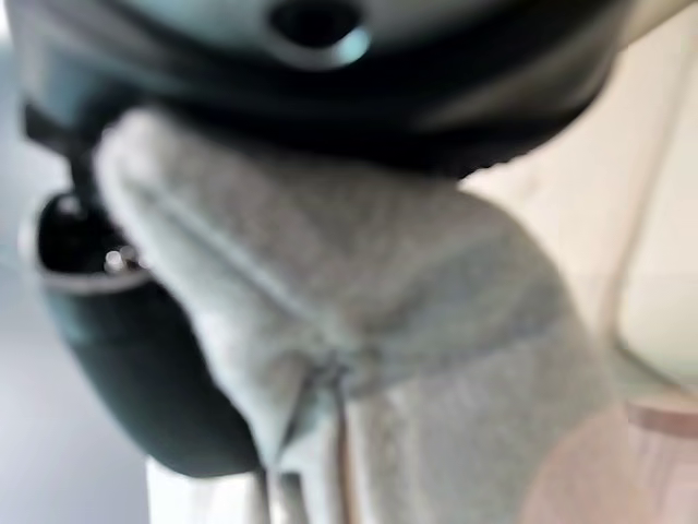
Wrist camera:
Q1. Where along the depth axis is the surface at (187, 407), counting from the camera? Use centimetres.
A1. approximately 7.7 centimetres

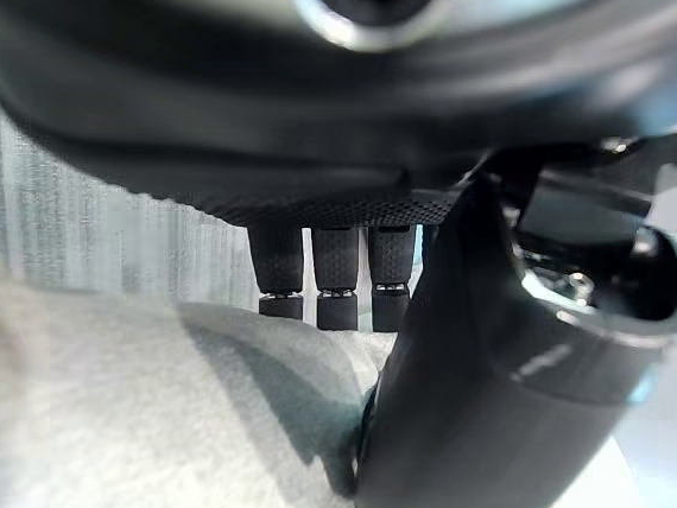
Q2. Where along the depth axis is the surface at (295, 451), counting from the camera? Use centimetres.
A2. approximately 8.2 centimetres

